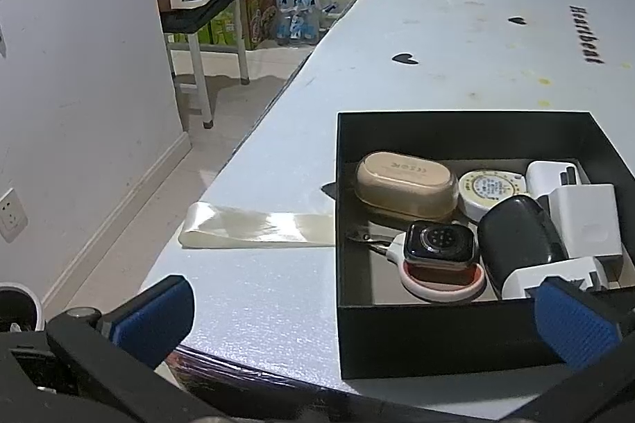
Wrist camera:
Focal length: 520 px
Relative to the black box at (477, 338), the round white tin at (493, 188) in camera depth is farther.
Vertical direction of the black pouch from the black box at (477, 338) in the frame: up
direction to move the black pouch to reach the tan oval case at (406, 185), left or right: left
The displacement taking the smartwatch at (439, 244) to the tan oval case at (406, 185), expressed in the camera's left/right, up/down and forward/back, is 0.8 in to the left, 1.5 in up and 0.9 in forward.
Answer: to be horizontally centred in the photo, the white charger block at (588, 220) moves left.
